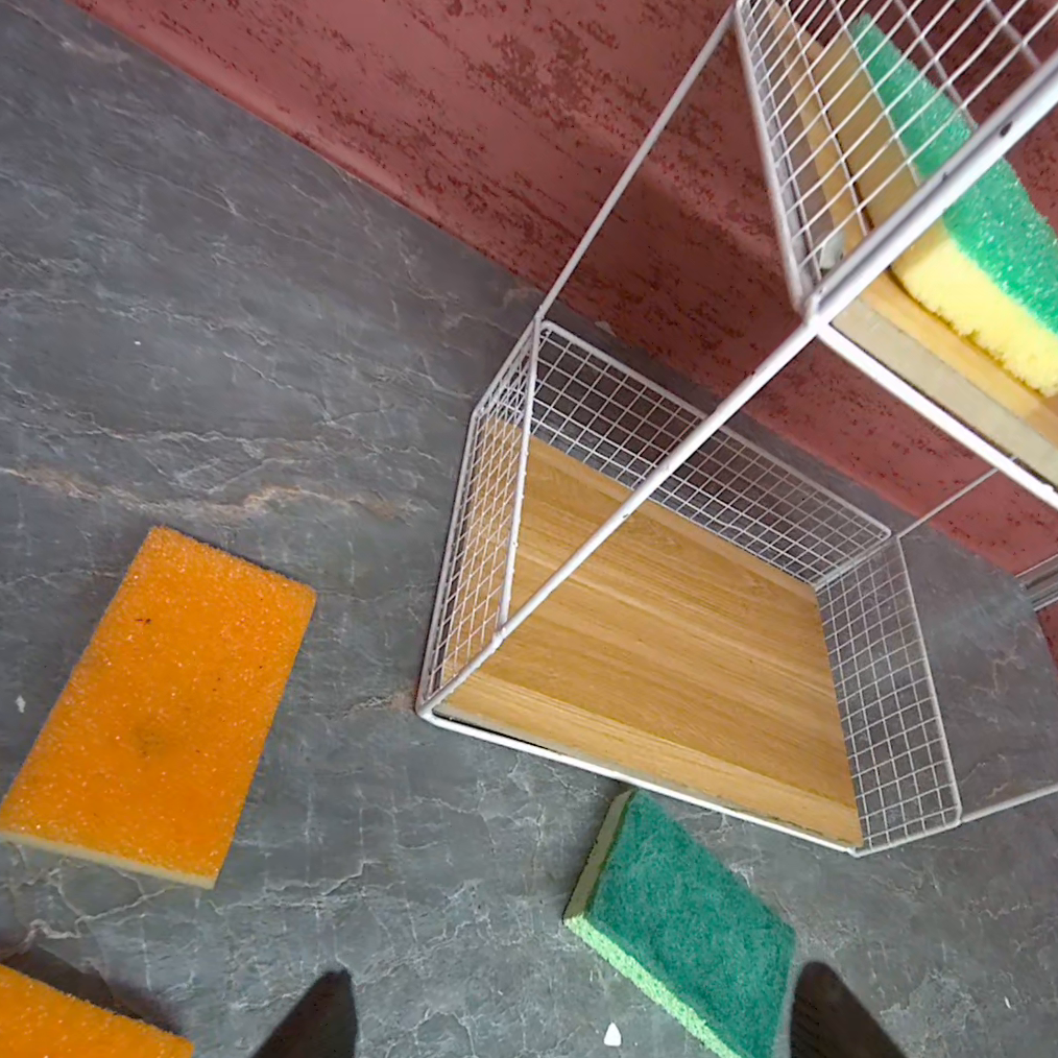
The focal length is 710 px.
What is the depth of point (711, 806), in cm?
39.7
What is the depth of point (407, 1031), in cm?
27.0
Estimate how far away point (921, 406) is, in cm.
17.9
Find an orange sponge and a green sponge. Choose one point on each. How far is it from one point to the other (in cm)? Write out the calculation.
Orange sponge: pixel (133, 780), depth ~ 24.0 cm
Green sponge: pixel (660, 907), depth ~ 33.2 cm
Gap in the image plane ~ 20.6 cm
Depth gap = 33.2 - 24.0 = 9.2 cm
Distance = sqrt(gap in the image plane**2 + depth gap**2) = sqrt(20.6**2 + 9.2**2) = 22.6 cm
